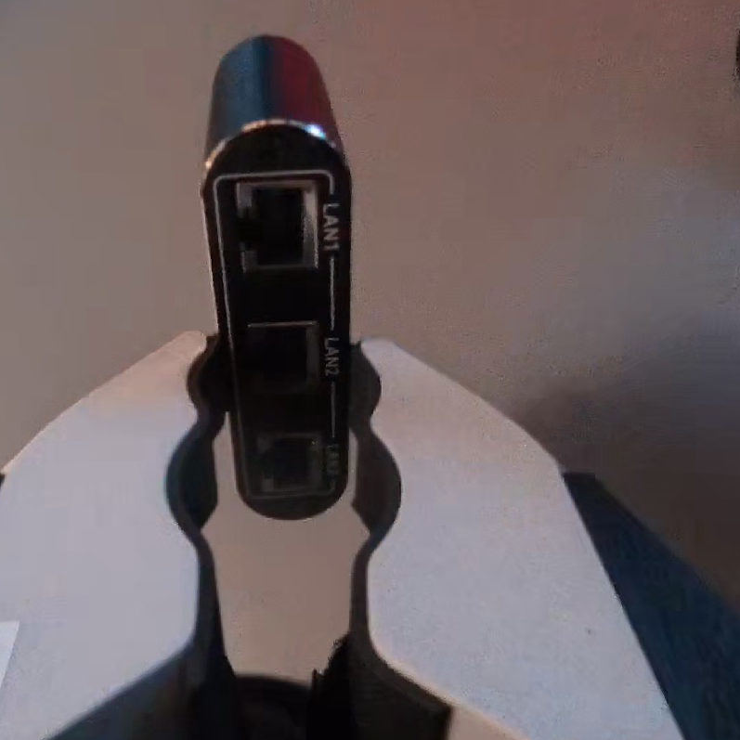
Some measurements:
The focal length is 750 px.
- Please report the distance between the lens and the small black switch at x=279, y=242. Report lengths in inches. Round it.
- 4 in.
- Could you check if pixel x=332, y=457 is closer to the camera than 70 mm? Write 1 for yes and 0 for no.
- 0
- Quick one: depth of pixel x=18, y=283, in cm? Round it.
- 30 cm.
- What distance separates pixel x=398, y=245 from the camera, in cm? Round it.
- 27 cm.
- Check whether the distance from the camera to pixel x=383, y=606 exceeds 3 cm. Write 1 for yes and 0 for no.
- 1
